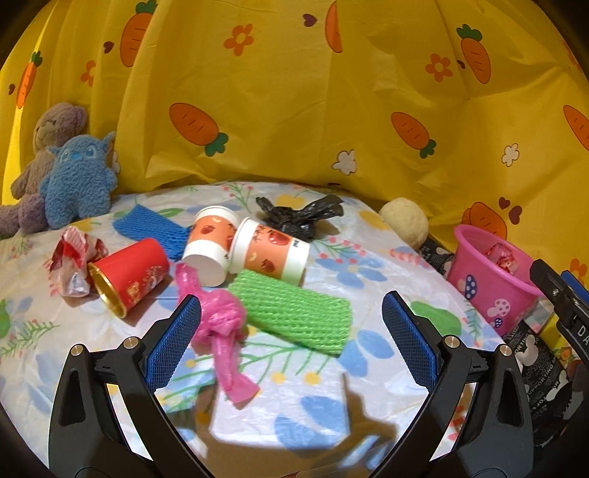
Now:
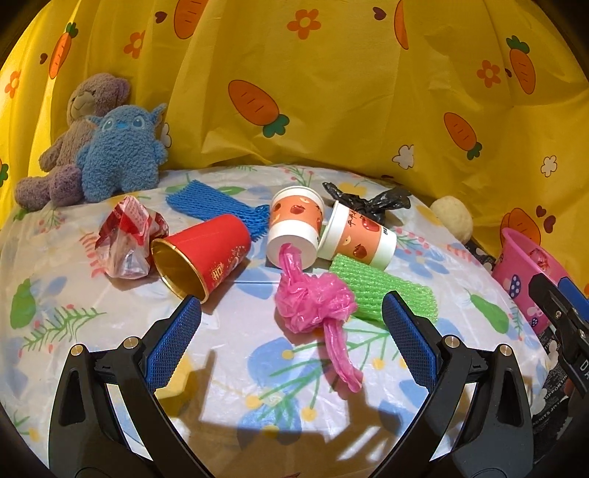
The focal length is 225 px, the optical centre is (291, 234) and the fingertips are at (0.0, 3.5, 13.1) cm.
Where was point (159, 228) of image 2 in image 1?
[97, 253]
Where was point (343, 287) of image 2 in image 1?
[230, 303]
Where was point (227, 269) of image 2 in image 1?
[143, 287]
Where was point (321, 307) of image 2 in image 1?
[203, 321]
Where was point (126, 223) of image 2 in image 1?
[69, 249]
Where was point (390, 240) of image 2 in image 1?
[299, 253]
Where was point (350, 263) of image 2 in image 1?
[253, 278]
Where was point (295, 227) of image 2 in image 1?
[202, 246]
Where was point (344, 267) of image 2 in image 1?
[245, 282]
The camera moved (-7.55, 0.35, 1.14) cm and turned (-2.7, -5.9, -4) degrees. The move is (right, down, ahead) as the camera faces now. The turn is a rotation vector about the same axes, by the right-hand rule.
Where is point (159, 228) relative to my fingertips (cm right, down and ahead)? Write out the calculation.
In image 1: (97, 253)
Lens distortion: too large to triangulate
Depth ≈ 20.8 cm
Right of the camera ≈ -13.9 cm
Down from the camera ≈ -0.6 cm
Offset = (right, down, depth) - fingertips = (-13.9, -0.6, 20.8) - (0.0, 3.5, 13.1) = (-13.9, -4.1, 7.7) cm
Between the fingers? no
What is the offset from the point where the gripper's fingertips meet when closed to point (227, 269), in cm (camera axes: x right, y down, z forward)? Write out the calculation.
In image 1: (143, 287)
Lens distortion: too large to triangulate
Depth ≈ 19.4 cm
Right of the camera ≈ -5.7 cm
Down from the camera ≈ 3.1 cm
Offset = (right, down, depth) - fingertips = (-5.7, 3.1, 19.4) - (0.0, 3.5, 13.1) = (-5.7, -0.4, 6.3) cm
Between the fingers? no
